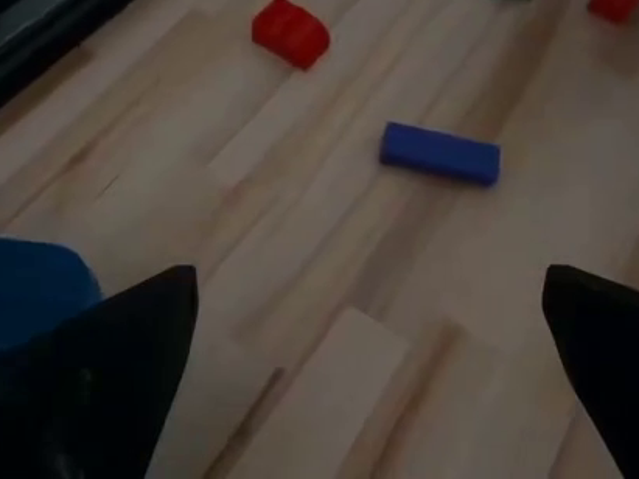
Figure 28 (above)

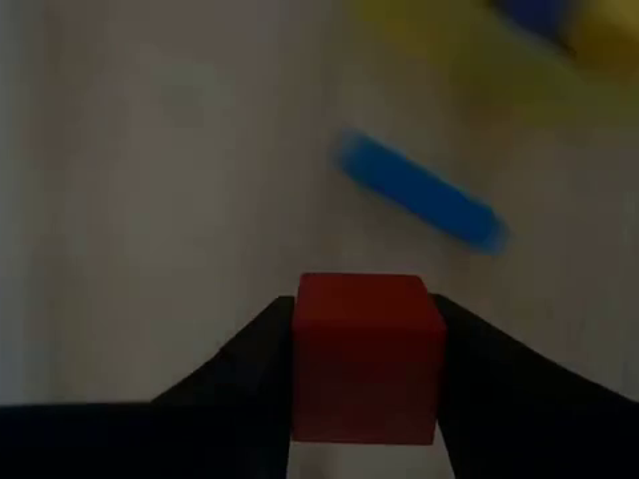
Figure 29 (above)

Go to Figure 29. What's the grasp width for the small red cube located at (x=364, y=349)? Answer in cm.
3.0cm
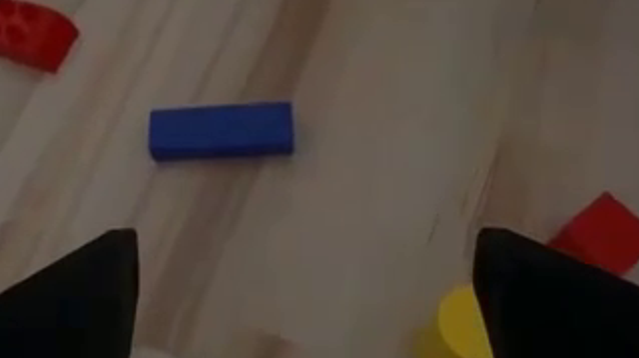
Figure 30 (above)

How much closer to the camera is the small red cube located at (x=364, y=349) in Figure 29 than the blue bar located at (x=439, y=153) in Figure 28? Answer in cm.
23.5cm
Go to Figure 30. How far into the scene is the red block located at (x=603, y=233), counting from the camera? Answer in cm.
27.8cm
